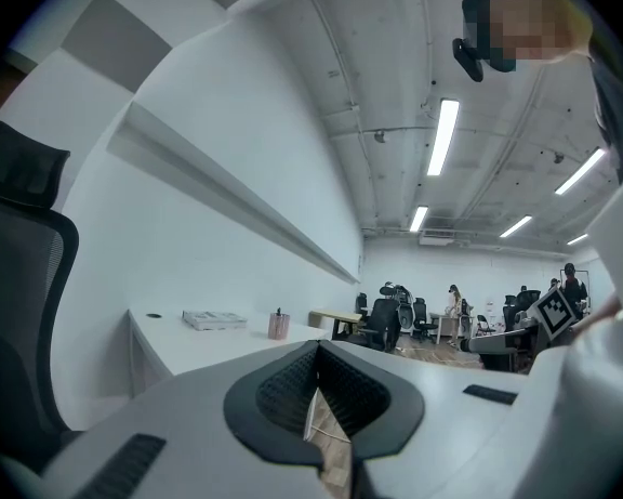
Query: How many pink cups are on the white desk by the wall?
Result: Just one
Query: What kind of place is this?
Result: It is an open office-like room with white walls, desks and chairs.
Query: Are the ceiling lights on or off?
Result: On
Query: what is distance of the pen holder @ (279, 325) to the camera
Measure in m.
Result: 0.62 m.
